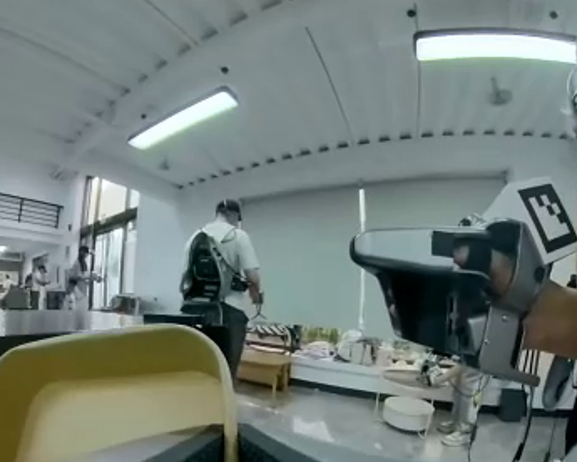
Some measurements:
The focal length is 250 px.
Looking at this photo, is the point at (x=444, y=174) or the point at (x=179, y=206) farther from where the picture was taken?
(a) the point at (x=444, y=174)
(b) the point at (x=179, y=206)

b

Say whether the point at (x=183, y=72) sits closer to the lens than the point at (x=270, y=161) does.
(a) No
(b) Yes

b

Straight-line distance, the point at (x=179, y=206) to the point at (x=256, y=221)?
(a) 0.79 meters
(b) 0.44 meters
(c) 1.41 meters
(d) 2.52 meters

c

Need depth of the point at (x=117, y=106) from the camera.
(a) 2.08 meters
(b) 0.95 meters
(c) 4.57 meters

a

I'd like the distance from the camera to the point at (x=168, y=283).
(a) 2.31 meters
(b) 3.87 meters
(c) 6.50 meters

b

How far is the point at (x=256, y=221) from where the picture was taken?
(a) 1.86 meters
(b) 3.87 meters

b

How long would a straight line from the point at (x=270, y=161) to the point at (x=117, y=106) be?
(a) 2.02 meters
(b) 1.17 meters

a

